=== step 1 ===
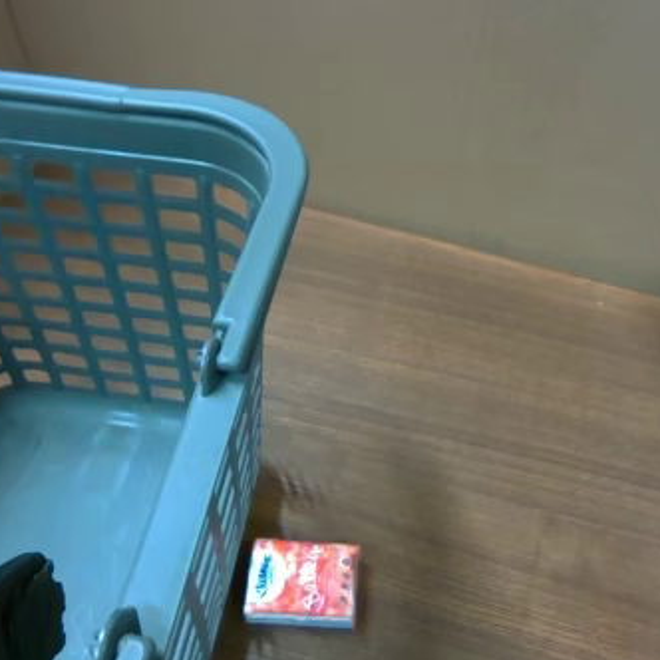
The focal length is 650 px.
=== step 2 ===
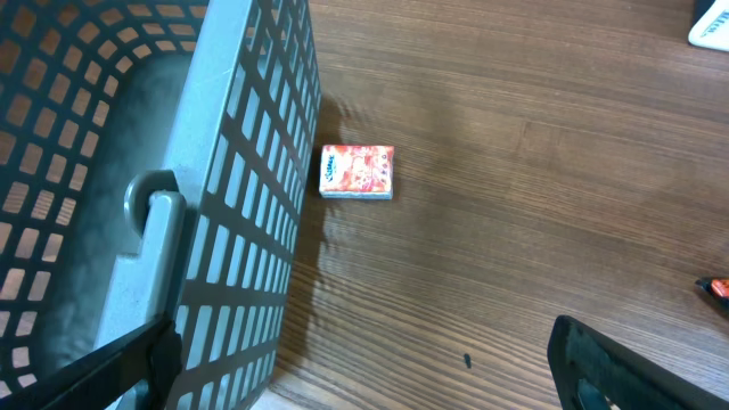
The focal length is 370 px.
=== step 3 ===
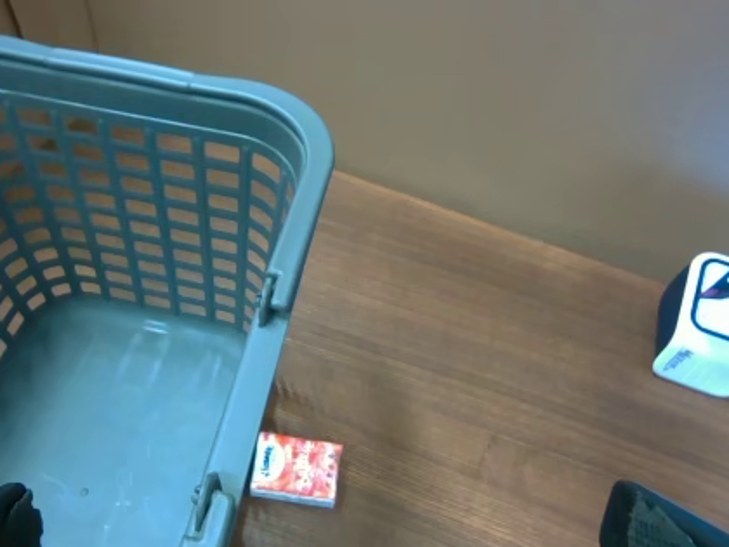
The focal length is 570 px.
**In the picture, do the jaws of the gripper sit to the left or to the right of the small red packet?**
right

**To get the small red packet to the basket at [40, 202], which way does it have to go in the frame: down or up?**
up

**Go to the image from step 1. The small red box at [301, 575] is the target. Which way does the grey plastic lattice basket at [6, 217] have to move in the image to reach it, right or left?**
right

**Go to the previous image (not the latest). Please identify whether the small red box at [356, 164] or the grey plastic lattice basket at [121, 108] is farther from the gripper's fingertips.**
the grey plastic lattice basket

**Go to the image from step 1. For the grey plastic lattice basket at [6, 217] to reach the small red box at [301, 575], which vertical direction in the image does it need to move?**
down

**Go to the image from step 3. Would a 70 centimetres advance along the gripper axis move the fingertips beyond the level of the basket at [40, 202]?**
yes

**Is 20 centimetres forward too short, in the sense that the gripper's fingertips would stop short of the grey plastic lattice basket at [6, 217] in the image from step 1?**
yes

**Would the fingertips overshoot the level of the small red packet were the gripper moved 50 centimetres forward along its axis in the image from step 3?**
yes

